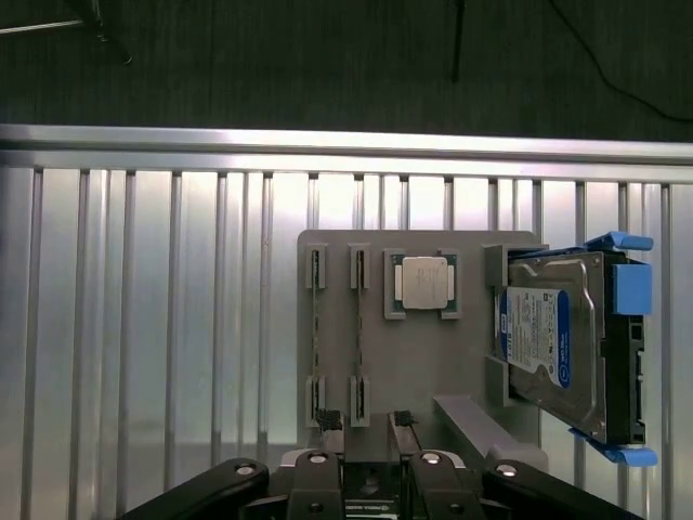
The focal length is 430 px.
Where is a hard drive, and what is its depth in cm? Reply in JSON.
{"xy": [571, 351], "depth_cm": 24.7}
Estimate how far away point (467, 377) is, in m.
0.365
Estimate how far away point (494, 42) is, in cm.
126.9
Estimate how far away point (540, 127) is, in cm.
125.7
